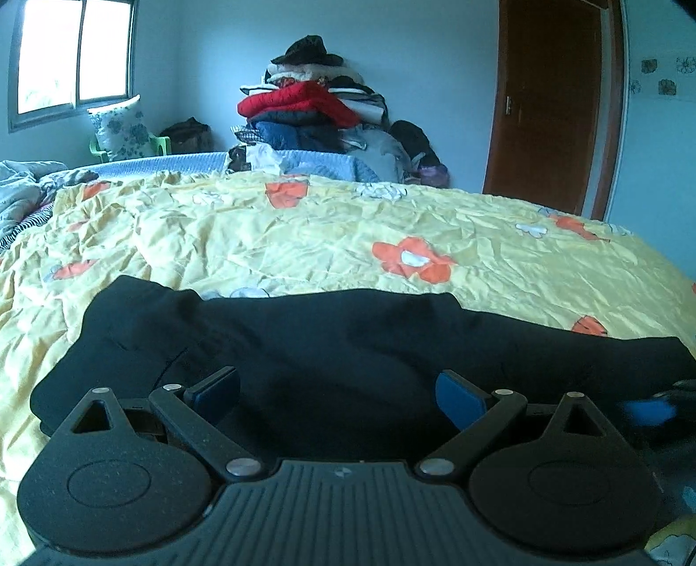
Tell me if the brown door at (x=554, y=102) is farther away than the yellow flowered bedspread at (x=346, y=231). Format: JSON
Answer: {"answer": true}
how far apart the brown door at (x=554, y=102) and the pants at (x=301, y=351)
[mm] Format: JSON
Answer: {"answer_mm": 2603}
What's the depth of the pants at (x=301, y=351) in this frame? [mm] Format: JSON
Answer: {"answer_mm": 195}
Tell me the distance from the camera to the point at (x=448, y=286). [mm] Format: JSON
Answer: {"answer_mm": 317}
Compute the depth of the point at (x=137, y=241) in camera coordinates. [mm] Format: JSON
Answer: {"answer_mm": 376}
Give the depth of the point at (x=278, y=304) relative to the camera. [mm] Format: JSON
Answer: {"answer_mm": 236}
